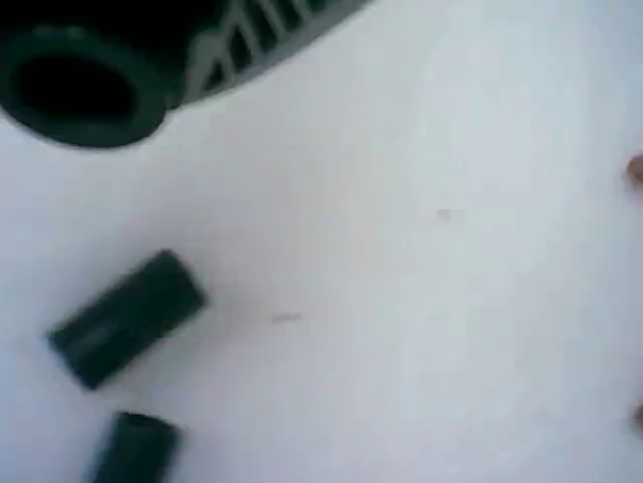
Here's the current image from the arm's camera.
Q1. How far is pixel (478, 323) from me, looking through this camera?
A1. 24.4 cm

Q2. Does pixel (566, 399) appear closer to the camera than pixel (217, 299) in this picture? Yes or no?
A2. yes

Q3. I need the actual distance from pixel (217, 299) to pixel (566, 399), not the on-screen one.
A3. 19.9 cm

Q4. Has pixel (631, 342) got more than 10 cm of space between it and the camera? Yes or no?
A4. yes

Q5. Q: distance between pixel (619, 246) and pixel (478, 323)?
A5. 7.9 cm

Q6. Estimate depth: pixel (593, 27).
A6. 24.4 cm

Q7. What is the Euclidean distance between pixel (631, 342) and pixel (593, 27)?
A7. 16.5 cm

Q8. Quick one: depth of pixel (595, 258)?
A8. 23.3 cm

